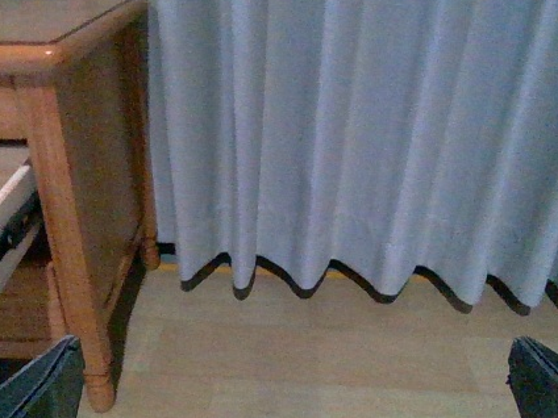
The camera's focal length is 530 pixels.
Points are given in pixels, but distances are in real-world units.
pixel (317,342) distance from pixel (157,30): 55.5 centimetres
depth of pixel (130,250): 77.2 centimetres
camera depth of pixel (79,221): 54.0 centimetres
pixel (224,287) observed depth: 99.8 centimetres
pixel (334,72) camera distance: 76.8 centimetres
pixel (157,30) range from camera: 78.0 centimetres
camera proximity pixel (87,342) vs pixel (317,342): Pixel (87,342)
